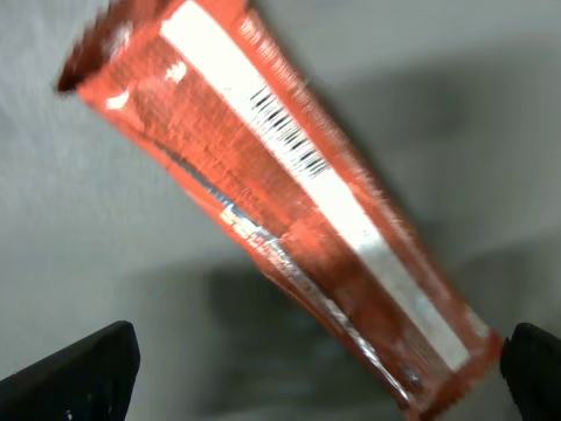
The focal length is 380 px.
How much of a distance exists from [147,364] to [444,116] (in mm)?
128

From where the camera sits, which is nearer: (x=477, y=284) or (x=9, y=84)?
(x=9, y=84)

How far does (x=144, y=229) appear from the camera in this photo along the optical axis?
11.7 centimetres

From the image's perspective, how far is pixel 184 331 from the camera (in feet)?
0.421

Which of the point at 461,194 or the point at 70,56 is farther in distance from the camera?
the point at 461,194

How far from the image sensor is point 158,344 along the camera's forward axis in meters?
0.128

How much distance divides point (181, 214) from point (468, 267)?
106 mm

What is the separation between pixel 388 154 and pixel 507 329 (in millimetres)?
96

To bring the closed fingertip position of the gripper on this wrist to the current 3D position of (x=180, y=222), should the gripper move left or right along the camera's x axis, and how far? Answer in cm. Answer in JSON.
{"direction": "left", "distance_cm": 3.8}

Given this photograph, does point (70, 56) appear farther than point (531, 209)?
No

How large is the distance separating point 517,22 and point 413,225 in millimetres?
74

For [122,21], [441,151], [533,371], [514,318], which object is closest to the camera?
[533,371]

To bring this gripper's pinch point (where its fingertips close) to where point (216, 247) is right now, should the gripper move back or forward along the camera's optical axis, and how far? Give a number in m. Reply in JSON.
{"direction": "forward", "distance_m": 0.027}

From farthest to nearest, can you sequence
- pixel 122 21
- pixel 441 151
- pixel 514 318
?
pixel 514 318 → pixel 441 151 → pixel 122 21

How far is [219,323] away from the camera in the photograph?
0.129m

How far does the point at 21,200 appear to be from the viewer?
4.34 inches

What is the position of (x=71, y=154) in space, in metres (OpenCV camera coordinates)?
(-0.056, -0.015, 0.109)

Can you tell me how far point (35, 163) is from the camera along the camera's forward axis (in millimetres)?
108

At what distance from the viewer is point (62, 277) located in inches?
4.62

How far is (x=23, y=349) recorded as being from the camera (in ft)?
0.398

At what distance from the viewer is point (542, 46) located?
11.8 centimetres

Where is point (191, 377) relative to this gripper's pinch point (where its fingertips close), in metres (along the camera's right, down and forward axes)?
(-0.039, 0.024, 0.039)

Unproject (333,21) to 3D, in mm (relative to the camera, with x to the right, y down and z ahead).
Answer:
(15, -54, 107)

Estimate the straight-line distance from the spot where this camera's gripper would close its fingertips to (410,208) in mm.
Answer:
61

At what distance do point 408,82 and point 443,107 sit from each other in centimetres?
1.5

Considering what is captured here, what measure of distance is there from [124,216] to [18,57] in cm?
4.7

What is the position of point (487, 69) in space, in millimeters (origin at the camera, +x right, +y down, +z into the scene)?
(68, -46, 118)
